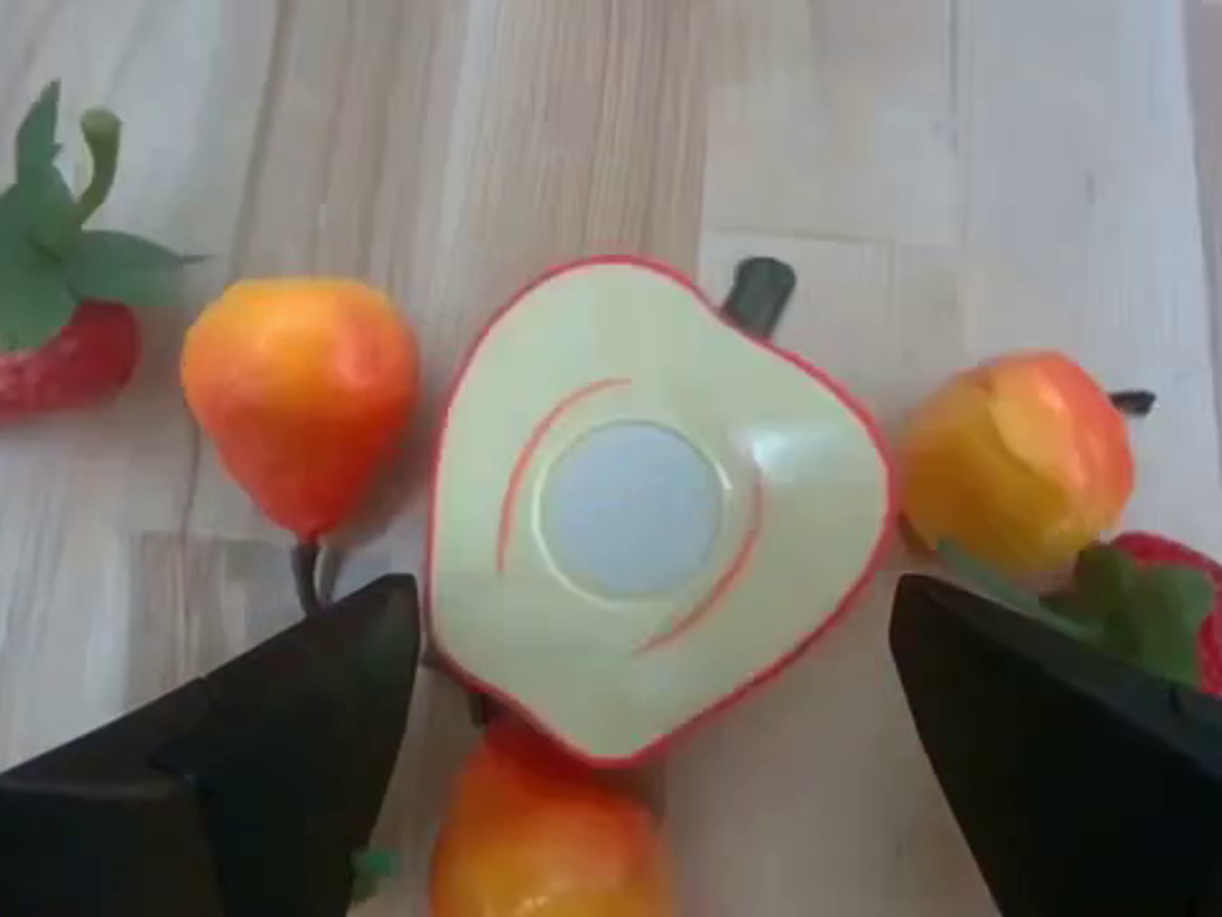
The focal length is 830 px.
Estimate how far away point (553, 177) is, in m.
0.142
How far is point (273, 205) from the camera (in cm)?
14.0
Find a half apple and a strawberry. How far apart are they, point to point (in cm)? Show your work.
Half apple: at (647, 500), depth ≈ 9.8 cm
Strawberry: at (1, 294), depth ≈ 11.4 cm
Difference across the image ≈ 9.3 cm
Depth difference = 11.4 − 9.8 = 1.6 cm
Distance = √(difference across the image² + depth difference²) = √(9.3² + 1.6²) = 9.4 cm
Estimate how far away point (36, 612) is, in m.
0.125
